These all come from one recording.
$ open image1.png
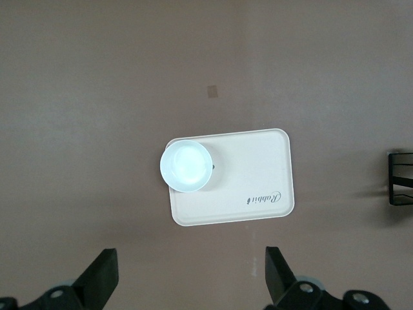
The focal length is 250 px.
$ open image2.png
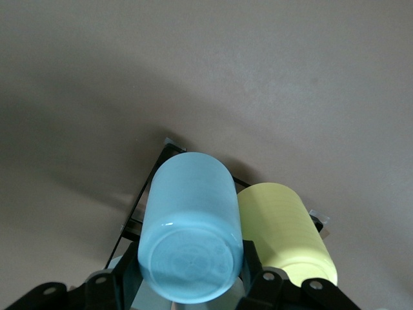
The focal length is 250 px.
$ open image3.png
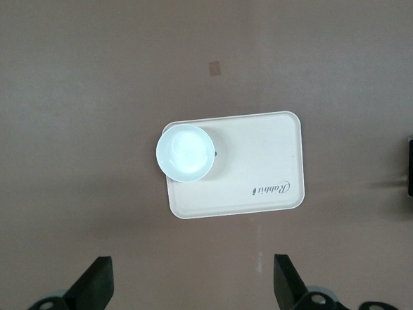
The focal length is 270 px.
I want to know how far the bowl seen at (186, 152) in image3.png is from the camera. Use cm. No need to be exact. 59
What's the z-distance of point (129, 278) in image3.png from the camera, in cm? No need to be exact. 65
